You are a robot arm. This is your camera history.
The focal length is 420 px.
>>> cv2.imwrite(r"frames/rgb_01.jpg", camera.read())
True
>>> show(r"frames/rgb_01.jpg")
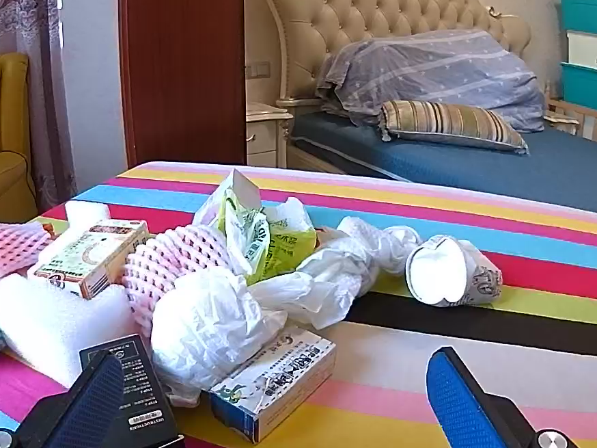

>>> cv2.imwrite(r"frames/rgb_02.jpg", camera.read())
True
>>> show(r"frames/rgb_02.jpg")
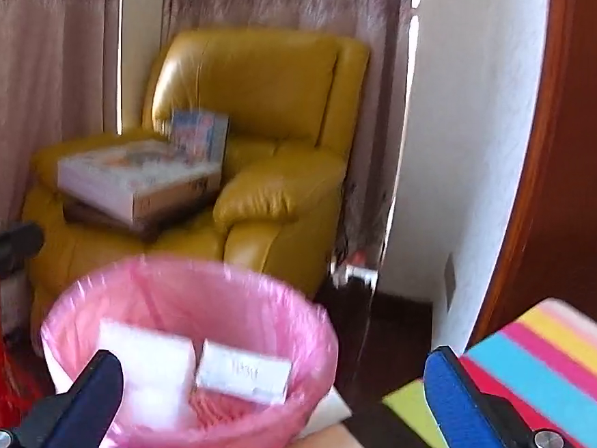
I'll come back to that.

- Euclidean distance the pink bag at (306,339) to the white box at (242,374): 8.4 centimeters.
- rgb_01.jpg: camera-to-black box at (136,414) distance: 17.6 centimeters.
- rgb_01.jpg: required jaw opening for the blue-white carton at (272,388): 3.6 centimeters.
